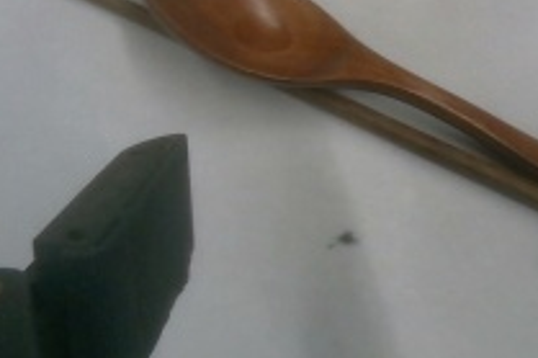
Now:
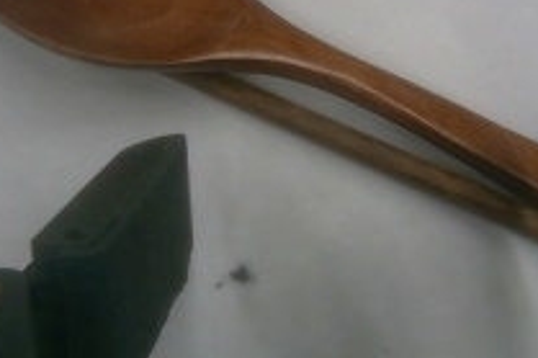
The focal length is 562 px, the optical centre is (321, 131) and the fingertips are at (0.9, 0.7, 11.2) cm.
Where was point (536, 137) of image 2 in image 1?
out of view
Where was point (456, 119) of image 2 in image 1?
[496, 126]
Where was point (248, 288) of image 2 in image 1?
[351, 249]
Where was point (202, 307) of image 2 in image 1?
[317, 263]
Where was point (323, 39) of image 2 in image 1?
[406, 69]
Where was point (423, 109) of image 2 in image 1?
[476, 118]
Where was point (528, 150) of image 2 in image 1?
out of view
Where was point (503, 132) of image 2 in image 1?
[525, 136]
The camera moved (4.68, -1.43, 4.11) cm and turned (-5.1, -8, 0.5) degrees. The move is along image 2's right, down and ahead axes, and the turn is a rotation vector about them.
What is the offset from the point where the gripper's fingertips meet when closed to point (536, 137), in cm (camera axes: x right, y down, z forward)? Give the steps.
Same point in image 1: out of view, so can't triangulate
Depth by eye ≈ 12.7 cm
Right of the camera = (x - centre x) × depth / focal length = (536 - 321) × 12.7 / 562 = 4.9 cm
Down from the camera = (y - centre y) × depth / focal length = (137 - 131) × 12.7 / 562 = 0.1 cm
From the fingertips = (right, down, depth) - fingertips = (4.9, 0.1, 12.7) - (0.9, 0.7, 11.2) = (4.0, -0.6, 1.5) cm
Between the fingers? no
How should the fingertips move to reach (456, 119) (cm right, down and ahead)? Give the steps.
Same point in image 1: (496, 126)
Lens distortion: small
Corrected for the turn = (496, 126) rotated by (5.1, 8, -0.5) degrees = (588, 72)
Disparity in x = 588 - 456 = 132 px
Pixels from centre = 588 - 321 = 267 px
Depth = (focal length × move right - pixels from centre × move ahead) / disparity = (562 × 4.68 - 267 × 4.11) / 132 = (2630.16 - 1097.37) / 132 = 1532.79 / 132 = 11.6 cm
Right of the camera = (x - centre x) × depth / focal length = (456 - 321) × 11.6 / 562 = 2.8 cm
Down from the camera = (y - centre y) × depth / focal length = (119 - 131) × 11.6 / 562 = -0.2 cm
From the fingertips = (right, down, depth) - fingertips = (2.8, -0.2, 11.6) - (0.9, 0.7, 11.2) = (1.9, -0.9, 0.4) cm
Between the fingers? maybe
